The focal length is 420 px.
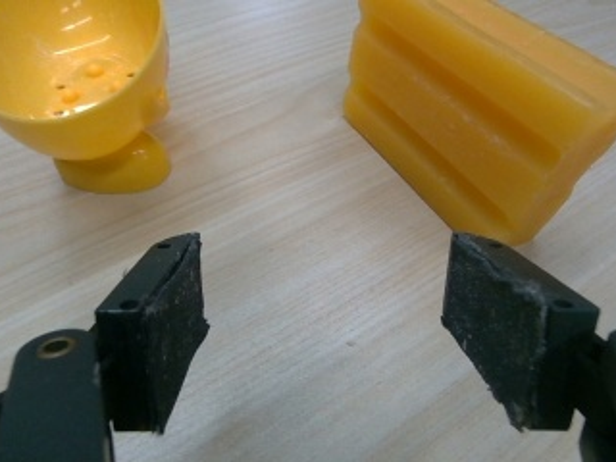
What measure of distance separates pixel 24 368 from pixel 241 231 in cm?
11.3

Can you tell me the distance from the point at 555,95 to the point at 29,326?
18.2 cm

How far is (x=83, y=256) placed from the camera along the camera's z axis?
15.7cm

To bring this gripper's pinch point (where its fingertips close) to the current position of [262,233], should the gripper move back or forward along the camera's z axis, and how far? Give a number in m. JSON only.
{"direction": "forward", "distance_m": 0.055}

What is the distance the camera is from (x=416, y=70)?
0.162m

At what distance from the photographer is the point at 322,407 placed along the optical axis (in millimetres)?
129

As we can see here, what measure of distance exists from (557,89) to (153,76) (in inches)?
5.06

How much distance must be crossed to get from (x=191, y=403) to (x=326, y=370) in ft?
0.142

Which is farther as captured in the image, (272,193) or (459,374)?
(272,193)

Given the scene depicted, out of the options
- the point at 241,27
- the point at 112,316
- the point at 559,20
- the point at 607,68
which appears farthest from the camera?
the point at 559,20

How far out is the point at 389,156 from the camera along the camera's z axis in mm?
196

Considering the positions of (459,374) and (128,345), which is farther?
(459,374)

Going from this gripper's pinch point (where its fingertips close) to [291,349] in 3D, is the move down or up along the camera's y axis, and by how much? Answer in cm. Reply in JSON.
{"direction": "down", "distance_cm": 3.2}

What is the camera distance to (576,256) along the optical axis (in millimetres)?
171

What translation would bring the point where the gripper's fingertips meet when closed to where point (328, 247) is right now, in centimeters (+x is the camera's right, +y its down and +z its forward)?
(0.3, -0.1, 5.3)

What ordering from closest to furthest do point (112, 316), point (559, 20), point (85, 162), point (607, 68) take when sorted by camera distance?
point (112, 316) → point (607, 68) → point (85, 162) → point (559, 20)

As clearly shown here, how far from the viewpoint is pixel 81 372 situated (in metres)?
0.059

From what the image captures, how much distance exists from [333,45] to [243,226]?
155 millimetres

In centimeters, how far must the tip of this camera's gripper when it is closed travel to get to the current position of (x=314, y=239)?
5.5

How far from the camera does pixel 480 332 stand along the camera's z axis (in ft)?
0.290

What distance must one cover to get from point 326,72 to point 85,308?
0.593ft

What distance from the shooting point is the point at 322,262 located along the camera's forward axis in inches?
6.38

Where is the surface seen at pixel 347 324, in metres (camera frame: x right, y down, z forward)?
(0.014, 0.033, 0.147)

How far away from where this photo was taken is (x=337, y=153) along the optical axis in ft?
0.662

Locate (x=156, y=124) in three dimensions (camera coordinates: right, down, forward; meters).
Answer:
(-0.077, -0.054, 0.209)

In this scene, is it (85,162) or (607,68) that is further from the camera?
(85,162)

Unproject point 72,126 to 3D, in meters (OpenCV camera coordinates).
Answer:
(-0.074, -0.033, 0.128)
